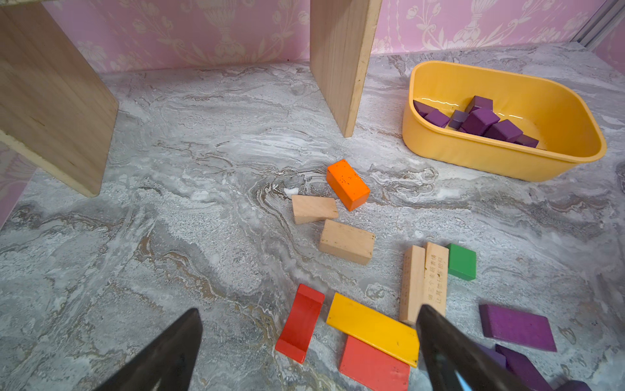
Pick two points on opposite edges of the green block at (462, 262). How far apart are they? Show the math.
True size ≈ 3.2 cm
Opposite edges: (448, 262), (476, 262)
Apparent size = 476 - 448 = 28 px
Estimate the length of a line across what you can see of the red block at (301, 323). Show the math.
True size ≈ 2.8 cm
Opposite edges: (287, 318), (314, 328)
Apparent size = √((314 - 287)² + (328 - 318)²) = 29 px
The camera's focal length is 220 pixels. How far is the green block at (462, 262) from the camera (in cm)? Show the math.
Distance = focal length × true size / apparent size = 220 × 3.2 / 28 = 25.1 cm
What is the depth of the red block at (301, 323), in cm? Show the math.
Distance = focal length × true size / apparent size = 220 × 2.8 / 29 = 21.2 cm
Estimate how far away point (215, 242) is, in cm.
27.7
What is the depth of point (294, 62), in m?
0.496
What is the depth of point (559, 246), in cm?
27.8
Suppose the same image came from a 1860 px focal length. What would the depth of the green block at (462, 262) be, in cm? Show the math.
Distance = focal length × true size / apparent size = 1860 × 3.2 / 28 = 212.6 cm
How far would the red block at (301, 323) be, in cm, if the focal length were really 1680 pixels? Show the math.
Distance = focal length × true size / apparent size = 1680 × 2.8 / 29 = 162.2 cm
